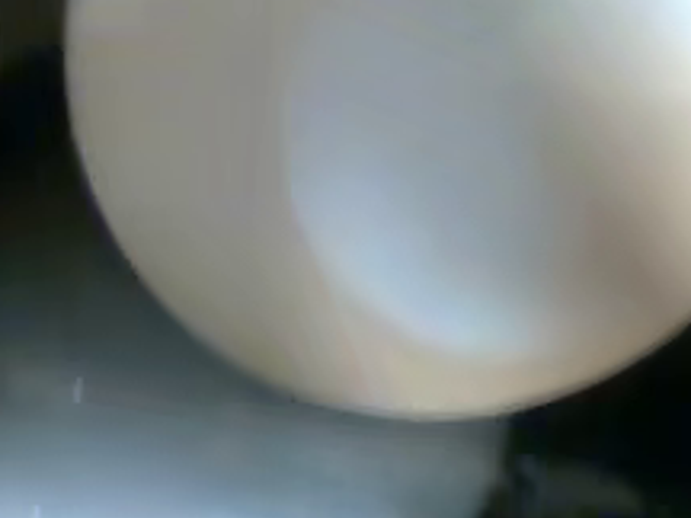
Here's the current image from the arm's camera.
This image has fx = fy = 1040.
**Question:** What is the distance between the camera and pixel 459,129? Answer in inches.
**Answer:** Approximately 3.3 in

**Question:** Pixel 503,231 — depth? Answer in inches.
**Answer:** Approximately 3.5 in

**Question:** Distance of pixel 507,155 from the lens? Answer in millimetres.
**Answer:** Approximately 85 mm

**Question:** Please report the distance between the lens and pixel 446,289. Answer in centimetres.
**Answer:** Approximately 9.0 cm

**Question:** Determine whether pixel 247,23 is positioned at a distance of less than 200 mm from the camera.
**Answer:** Yes

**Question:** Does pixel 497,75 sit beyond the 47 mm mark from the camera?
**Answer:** Yes

